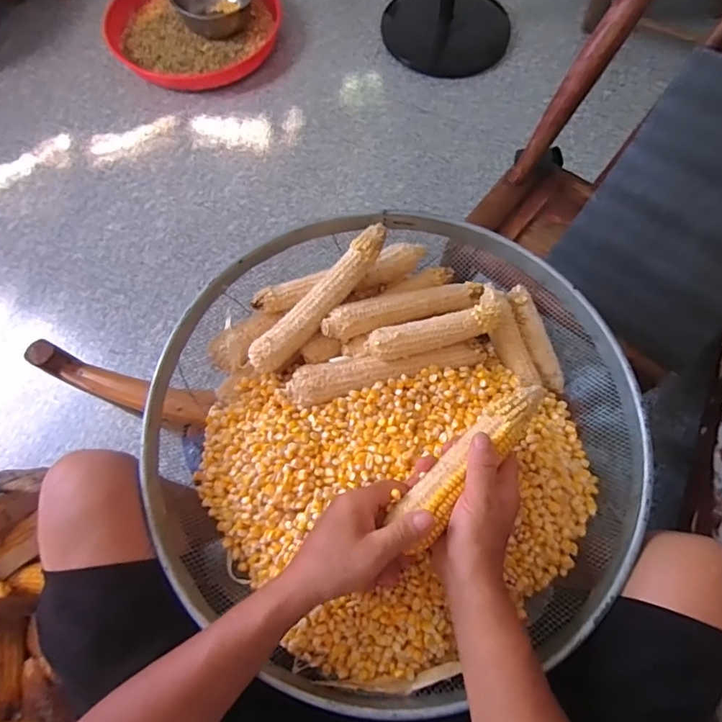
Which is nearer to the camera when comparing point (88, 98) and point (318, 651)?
point (318, 651)

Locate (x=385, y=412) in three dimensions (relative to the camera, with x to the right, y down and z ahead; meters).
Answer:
(0.027, 0.057, 0.517)

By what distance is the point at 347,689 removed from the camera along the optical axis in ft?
1.388

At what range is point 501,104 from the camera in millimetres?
1255

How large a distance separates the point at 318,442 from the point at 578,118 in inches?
46.32

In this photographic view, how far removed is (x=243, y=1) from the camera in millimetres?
1349

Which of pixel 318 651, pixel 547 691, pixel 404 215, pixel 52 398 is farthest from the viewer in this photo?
pixel 52 398

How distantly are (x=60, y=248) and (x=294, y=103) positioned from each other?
0.691 meters

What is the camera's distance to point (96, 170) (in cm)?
118.8

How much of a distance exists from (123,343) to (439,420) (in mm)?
777

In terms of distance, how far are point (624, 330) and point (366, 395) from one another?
1.364ft

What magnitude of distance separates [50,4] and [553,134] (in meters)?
1.597

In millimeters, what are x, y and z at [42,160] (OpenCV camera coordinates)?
(-790, -499, 1201)

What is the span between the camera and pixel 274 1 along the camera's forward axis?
133.3 cm

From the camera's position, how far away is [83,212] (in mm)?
1151

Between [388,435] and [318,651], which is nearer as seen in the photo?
[318,651]

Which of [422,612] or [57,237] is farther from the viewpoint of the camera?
[57,237]

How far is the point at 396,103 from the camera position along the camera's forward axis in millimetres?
1272

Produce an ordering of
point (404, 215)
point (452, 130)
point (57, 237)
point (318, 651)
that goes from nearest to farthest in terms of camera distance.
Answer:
point (318, 651), point (404, 215), point (57, 237), point (452, 130)

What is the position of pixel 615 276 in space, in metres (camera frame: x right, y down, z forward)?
(0.367, -0.121, 0.676)

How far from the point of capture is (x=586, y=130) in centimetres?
121.4

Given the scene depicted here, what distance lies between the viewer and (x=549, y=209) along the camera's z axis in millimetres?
773

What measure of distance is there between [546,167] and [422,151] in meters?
0.509
